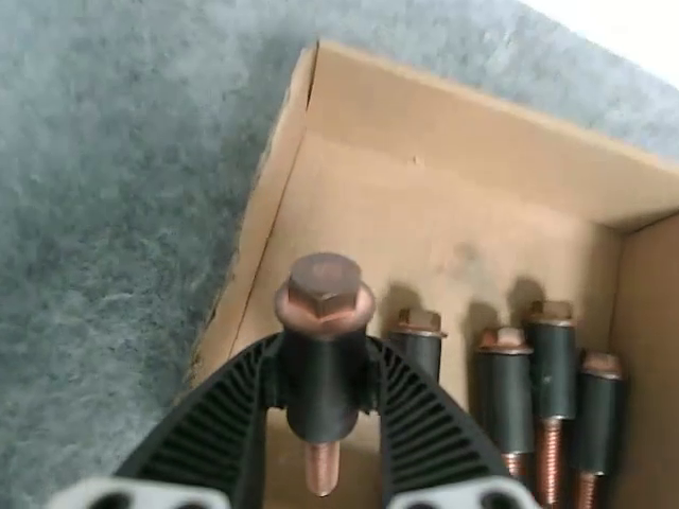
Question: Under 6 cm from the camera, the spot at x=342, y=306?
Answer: no

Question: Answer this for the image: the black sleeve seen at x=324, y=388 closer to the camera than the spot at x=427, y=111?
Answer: yes

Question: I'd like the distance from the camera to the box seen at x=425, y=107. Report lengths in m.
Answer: The depth is 0.168 m.

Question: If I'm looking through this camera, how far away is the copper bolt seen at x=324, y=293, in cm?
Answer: Estimated at 9.8 cm.

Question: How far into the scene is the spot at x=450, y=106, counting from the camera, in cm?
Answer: Close to 16.4 cm.

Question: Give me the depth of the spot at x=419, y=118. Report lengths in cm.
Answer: The camera is 17.3 cm from the spot at x=419, y=118.

